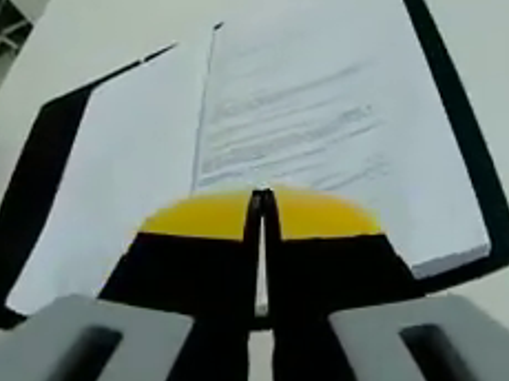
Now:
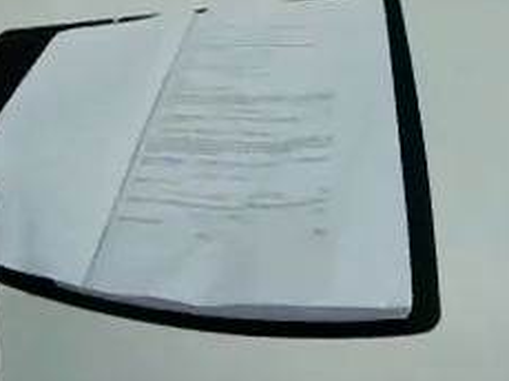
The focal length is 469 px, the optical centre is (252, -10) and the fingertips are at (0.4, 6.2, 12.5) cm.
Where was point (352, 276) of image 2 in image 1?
[426, 230]
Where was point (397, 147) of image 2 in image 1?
[435, 93]
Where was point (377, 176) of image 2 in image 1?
[424, 126]
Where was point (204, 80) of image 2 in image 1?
[239, 90]
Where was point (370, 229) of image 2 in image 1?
[431, 180]
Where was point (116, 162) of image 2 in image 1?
[179, 192]
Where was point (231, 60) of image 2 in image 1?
[258, 63]
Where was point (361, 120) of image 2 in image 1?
[396, 79]
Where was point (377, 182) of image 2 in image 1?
[426, 133]
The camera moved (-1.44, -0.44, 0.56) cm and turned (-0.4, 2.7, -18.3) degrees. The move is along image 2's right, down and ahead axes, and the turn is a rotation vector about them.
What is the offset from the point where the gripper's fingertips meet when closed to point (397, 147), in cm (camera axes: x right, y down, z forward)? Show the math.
Same point in image 1: (435, 93)
Lens distortion: large, but it mostly cancels out here
Without the rotation = (435, 93) rotated by (0.4, -2.7, 18.3) degrees = (370, 136)
Disparity in x = 370 - 397 = -27 px
Pixels from centre = 370 - 252 = 118 px
Depth = (focal length * move right - pixels from centre * move ahead) / disparity = (469 * (-1.44) - 118 * 0.56) / (-27) = (-675.36 - 66.08) / (-27) = -741.44 / (-27) = 27.5 cm
Right of the camera: about 9.1 cm
Down from the camera: about 9.9 cm
From the fingertips = (right, down, depth) - fingertips = (9.1, 9.9, 27.5) - (0.4, 6.2, 12.5) = (8.7, 3.7, 15.0) cm
Would closing now pinch that exact spot? no
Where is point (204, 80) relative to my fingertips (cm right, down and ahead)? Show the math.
Same point in image 1: (239, 90)
Lens distortion: small
Without the rotation = (239, 90) rotated by (0.4, -2.7, 18.3) degrees = (187, 74)
Disparity in x = 187 - 204 = -17 px
Pixels from centre = 187 - 252 = -65 px
Depth = (focal length * move right - pixels from centre * move ahead) / disparity = (469 * (-1.44) - (-65) * 0.56) / (-17) = (-675.36 - (-36.4)) / (-17) = -638.96 / (-17) = 37.6 cm
Right of the camera: about -3.9 cm
Down from the camera: about 7.4 cm
From the fingertips = (right, down, depth) - fingertips = (-3.9, 7.4, 37.6) - (0.4, 6.2, 12.5) = (-4.3, 1.2, 25.1) cm
Would closing now pinch that exact spot? no
